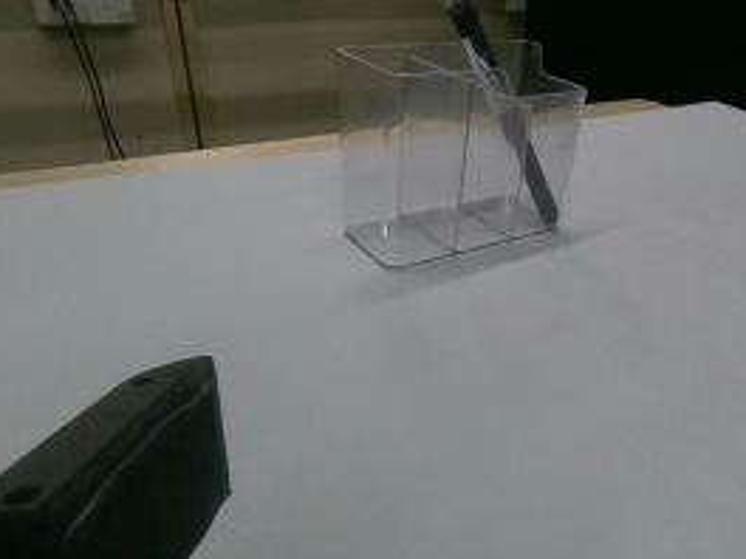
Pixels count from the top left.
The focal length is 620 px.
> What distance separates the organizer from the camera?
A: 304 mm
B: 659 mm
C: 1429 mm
A
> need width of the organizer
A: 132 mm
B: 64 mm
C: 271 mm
A
